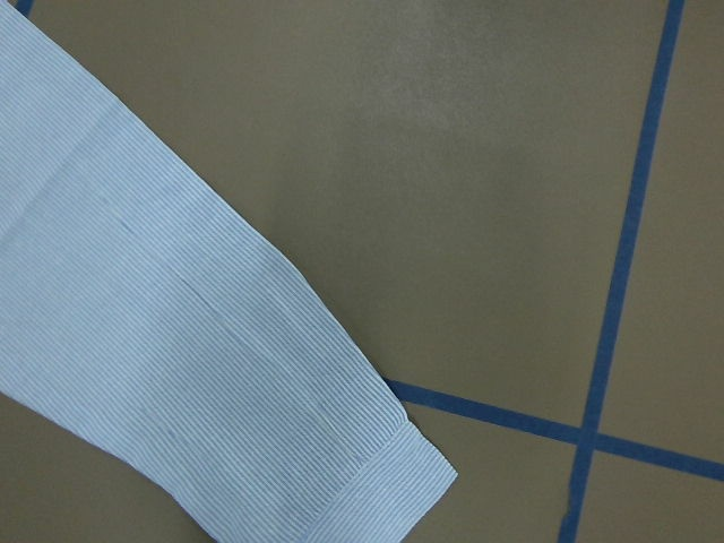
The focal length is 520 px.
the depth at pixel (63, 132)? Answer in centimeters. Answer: 32
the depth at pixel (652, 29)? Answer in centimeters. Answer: 33
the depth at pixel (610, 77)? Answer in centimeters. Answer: 33
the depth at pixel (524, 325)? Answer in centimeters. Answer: 31
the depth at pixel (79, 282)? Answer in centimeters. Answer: 31
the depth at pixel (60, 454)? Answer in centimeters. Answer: 30
